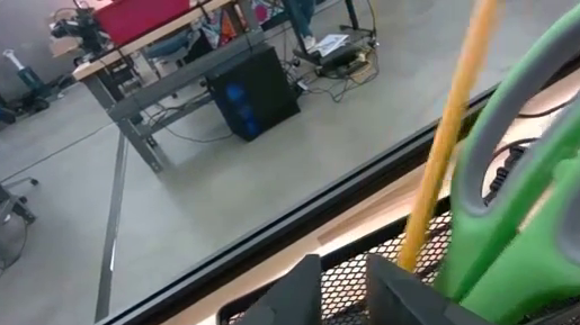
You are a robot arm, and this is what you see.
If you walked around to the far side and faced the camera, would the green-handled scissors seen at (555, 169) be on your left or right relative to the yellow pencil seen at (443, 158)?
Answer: Left.
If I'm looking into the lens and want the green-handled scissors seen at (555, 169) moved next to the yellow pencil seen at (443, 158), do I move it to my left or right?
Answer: Right.
